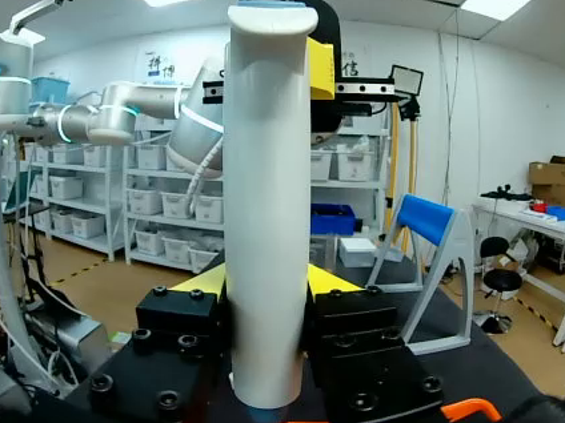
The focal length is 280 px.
### I want to know how far the point at x=480, y=96 is from the camera. Answer in centimeters.
About 239 cm from the camera.

### the depth at the point at x=77, y=51? Answer in centimeters.
Looks like 273 cm.

### Would the point at x=157, y=49 be more than 600 cm from the camera in this shot?
No

### How far does the camera sit from the point at x=485, y=113? Answer in centimeters.
About 242 cm.

